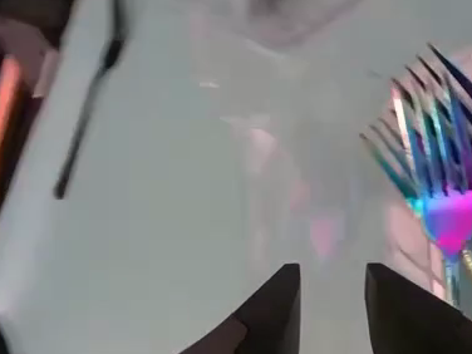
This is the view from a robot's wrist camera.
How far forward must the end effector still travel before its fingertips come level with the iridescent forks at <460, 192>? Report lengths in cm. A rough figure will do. 6
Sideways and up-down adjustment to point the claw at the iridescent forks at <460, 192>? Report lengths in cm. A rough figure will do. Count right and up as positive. (6, 1)
